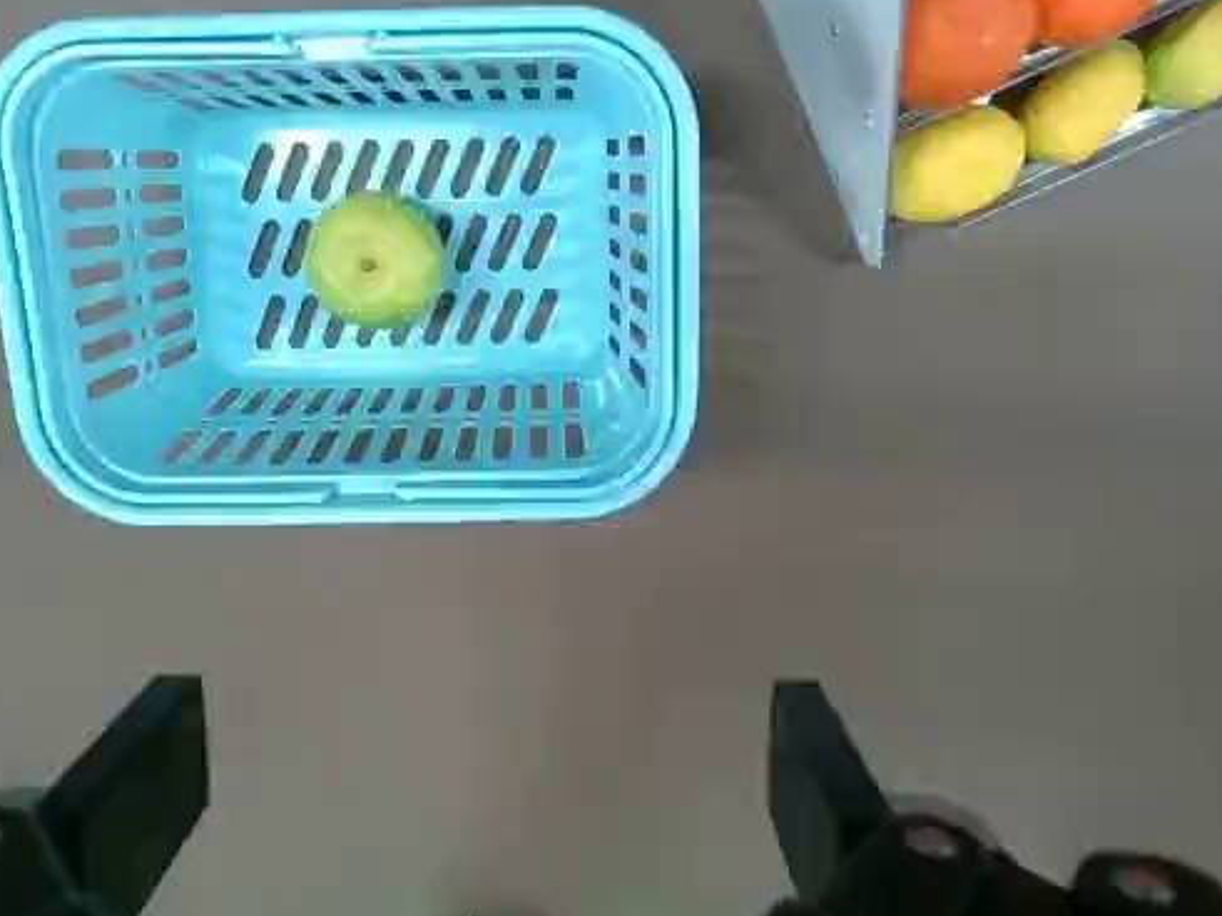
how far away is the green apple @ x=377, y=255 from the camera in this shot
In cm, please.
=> About 55.0 centimeters
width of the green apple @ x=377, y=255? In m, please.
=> About 0.080 meters
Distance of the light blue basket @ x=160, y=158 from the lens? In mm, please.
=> About 558 millimeters
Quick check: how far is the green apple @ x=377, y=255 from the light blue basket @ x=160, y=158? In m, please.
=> About 0.140 meters
